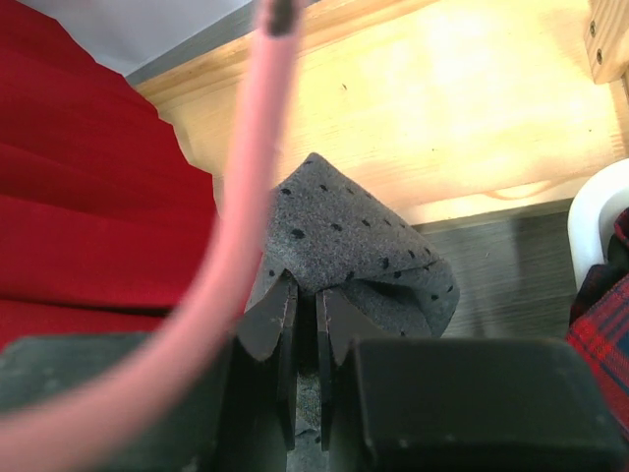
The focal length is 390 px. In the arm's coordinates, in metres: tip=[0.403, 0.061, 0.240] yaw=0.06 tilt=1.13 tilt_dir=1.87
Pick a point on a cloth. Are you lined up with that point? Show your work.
Cloth: pixel (600, 314)
Spot straight below the gripper: (424, 299)
Gap right in the image ≈ 0.107 m
Gap up in the image ≈ -0.011 m
Image right, in the arm's axes = (cos(yaw), sin(yaw)) = (cos(0.06), sin(0.06)) = (0.998, 0.060)
Image up, in the arm's axes = (-sin(yaw), cos(yaw)) = (-0.060, 0.998)
Move = gap right × image right + gap up × image up = 0.107 × (0.998, 0.060) + (-0.011) × (-0.060, 0.998) = (0.107, -0.005) m
Goal = tip + move = (0.403, 0.061) + (0.107, -0.005) = (0.510, 0.056) m
Distance to move = √(0.107² + (-0.005)²) = 0.107 m
Lined up (within 0.02 m)? 0.107 ≥ 0.02, so no
